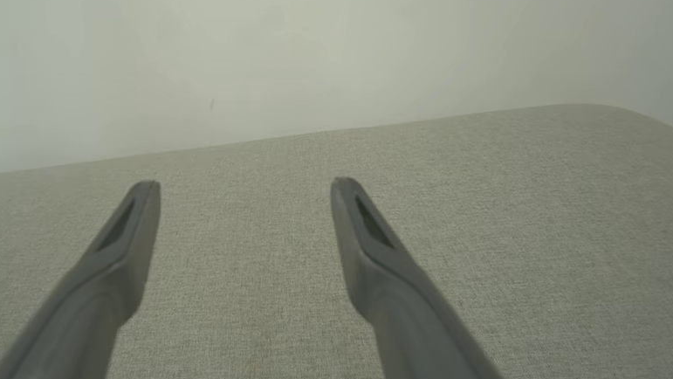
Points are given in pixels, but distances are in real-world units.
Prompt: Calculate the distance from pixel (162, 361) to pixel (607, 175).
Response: 34.9 cm

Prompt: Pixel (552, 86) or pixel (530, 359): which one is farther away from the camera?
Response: Pixel (552, 86)

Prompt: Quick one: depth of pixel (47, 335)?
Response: 5.9 cm

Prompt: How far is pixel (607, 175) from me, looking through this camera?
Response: 36.2 cm

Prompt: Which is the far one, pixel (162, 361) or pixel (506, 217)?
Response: Pixel (506, 217)

